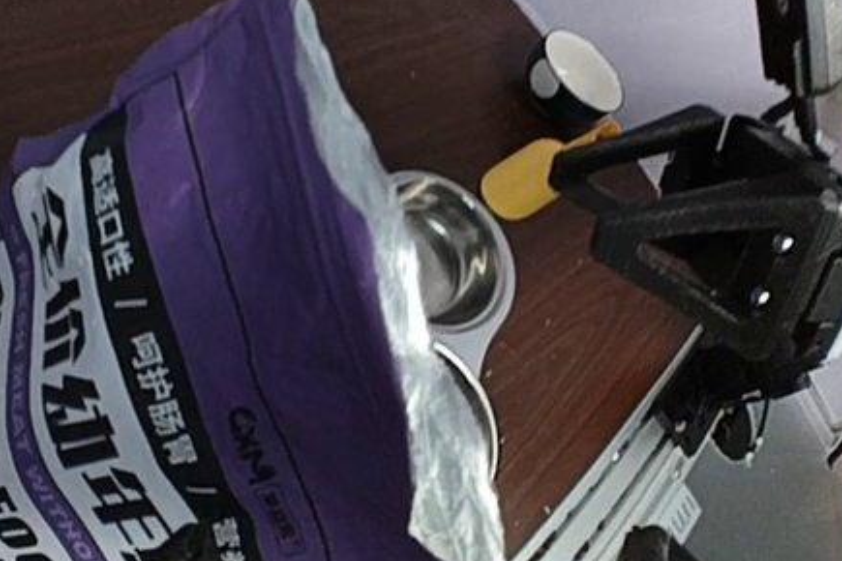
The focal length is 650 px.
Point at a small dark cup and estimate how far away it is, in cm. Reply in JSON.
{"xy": [573, 80], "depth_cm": 66.2}
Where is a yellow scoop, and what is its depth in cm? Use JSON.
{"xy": [517, 188], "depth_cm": 60.1}
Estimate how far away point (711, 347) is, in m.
0.626
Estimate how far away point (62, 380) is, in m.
0.173
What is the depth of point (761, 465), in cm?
62.8
